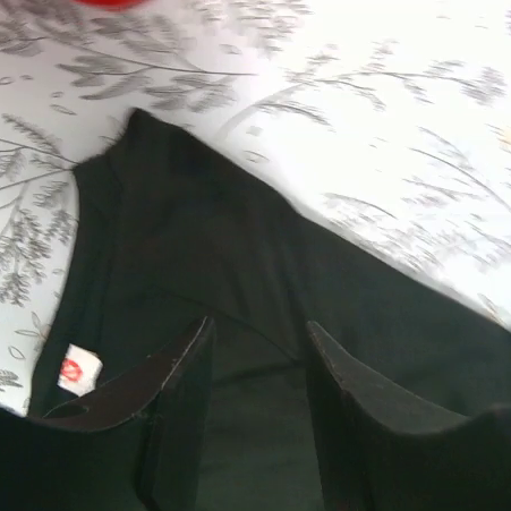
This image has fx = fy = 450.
how far away is the small white label at (77,368) from the camera in this shot Its depth is about 23.1 cm.
Operator check: the small white label at (77,368) left or right of TCP? Pretty sure it's left.
